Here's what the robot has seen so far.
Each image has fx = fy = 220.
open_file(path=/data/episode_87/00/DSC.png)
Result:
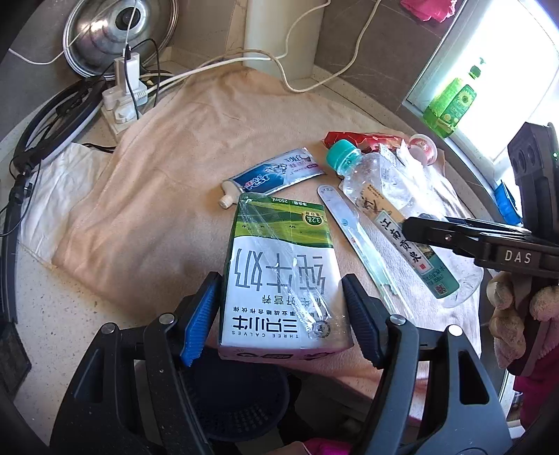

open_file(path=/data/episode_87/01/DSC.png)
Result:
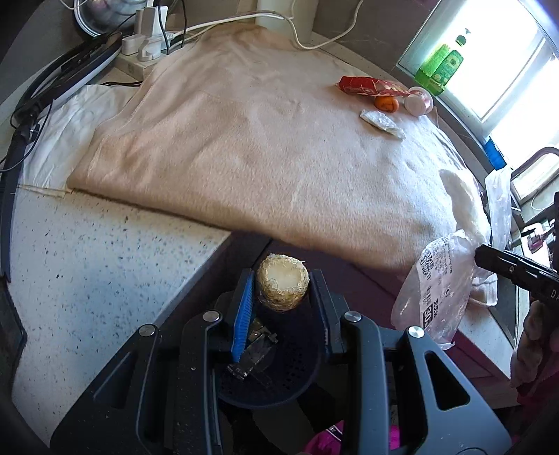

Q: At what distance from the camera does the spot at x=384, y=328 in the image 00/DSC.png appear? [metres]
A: The spot at x=384, y=328 in the image 00/DSC.png has a depth from the camera of 0.065 metres.
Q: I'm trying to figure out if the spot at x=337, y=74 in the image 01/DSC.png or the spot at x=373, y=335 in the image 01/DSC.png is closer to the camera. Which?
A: Of the spot at x=337, y=74 in the image 01/DSC.png and the spot at x=373, y=335 in the image 01/DSC.png, the lower depth value goes to the spot at x=373, y=335 in the image 01/DSC.png.
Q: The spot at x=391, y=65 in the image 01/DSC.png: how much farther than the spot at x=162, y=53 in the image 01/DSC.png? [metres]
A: The range offset of the spot at x=391, y=65 in the image 01/DSC.png beyond the spot at x=162, y=53 in the image 01/DSC.png is 0.245 metres.
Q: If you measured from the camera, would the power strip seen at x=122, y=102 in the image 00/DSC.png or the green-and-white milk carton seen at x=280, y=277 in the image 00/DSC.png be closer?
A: Comparing how far the power strip seen at x=122, y=102 in the image 00/DSC.png and the green-and-white milk carton seen at x=280, y=277 in the image 00/DSC.png are from the camera, the nearer is the green-and-white milk carton.
